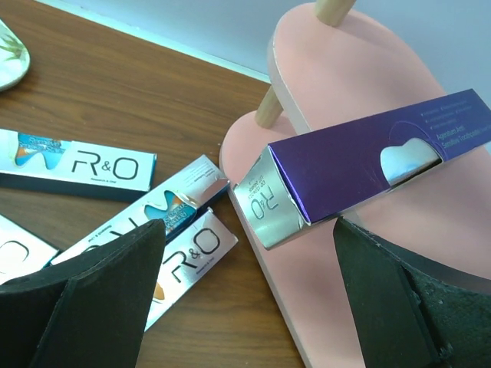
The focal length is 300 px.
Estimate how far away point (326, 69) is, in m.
0.244
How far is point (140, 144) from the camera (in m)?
0.375
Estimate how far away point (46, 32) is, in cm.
39.3
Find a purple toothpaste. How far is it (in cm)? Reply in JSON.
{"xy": [368, 165], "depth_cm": 14.7}
